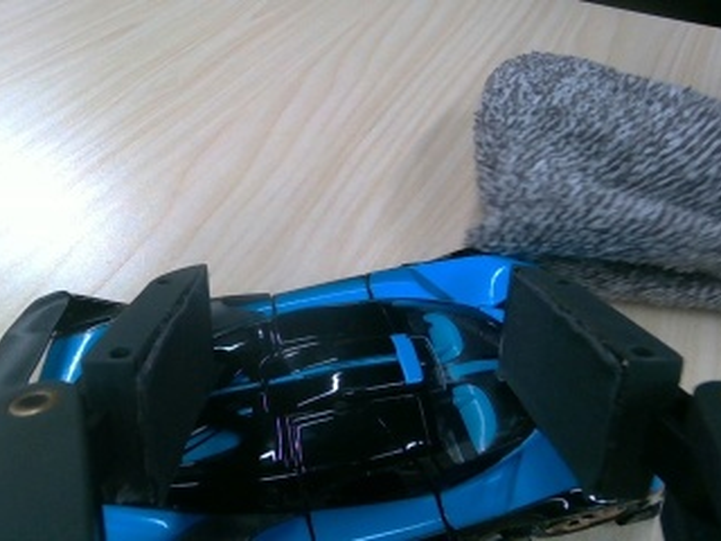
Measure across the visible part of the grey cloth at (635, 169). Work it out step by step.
Physical span ≈ 6.2 cm
Endpoints: (624, 297), (644, 77)
Span in the image = √((644 - 624)² + (297 - 77)²) = 221 px
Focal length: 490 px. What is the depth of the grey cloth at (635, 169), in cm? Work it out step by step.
Distance = focal length · physical span / span in the image = 490 · 6.2 / 221 = 13.7 cm
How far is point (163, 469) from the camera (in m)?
0.069
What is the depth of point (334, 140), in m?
0.203
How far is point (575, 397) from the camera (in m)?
0.072
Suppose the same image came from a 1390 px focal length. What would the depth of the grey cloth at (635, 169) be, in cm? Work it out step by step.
Distance = focal length · physical span / span in the image = 1390 · 6.2 / 221 = 39.0 cm
